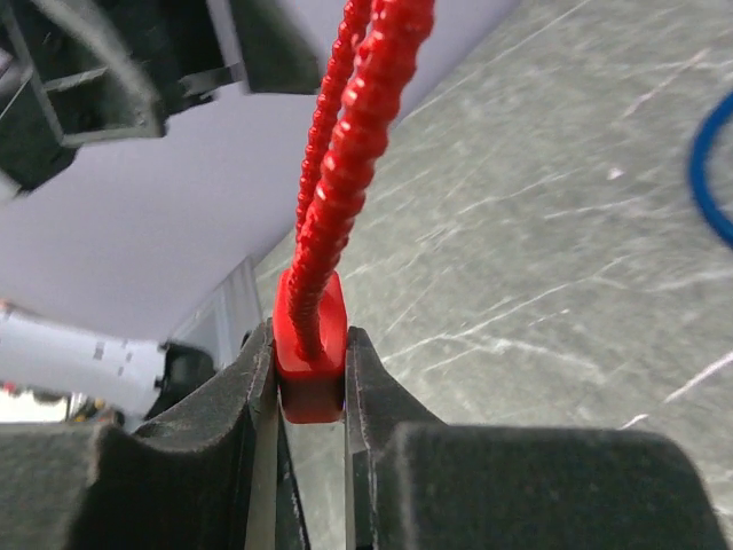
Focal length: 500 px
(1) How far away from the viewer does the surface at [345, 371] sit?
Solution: ~5 inches
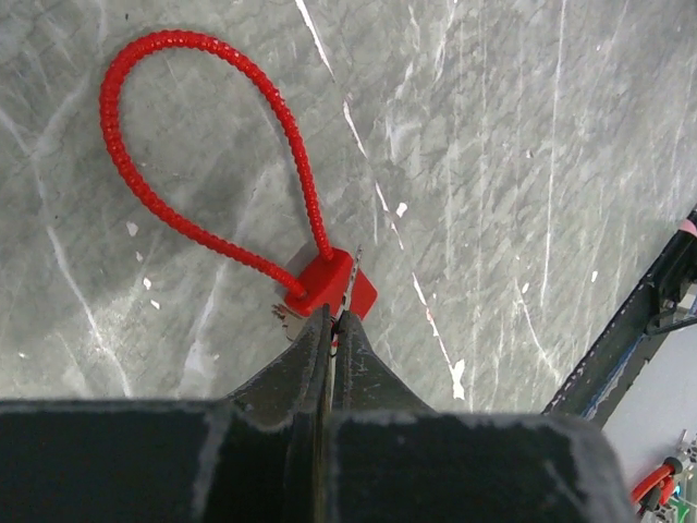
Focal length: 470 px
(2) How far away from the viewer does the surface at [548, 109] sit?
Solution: ~12 inches
